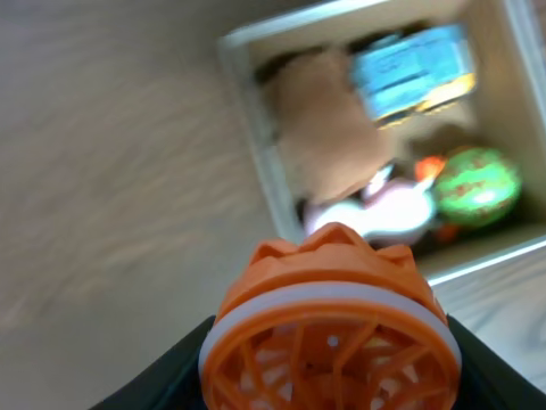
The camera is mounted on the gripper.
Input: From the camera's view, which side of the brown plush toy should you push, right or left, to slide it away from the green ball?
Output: Right
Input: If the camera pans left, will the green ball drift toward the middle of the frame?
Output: No
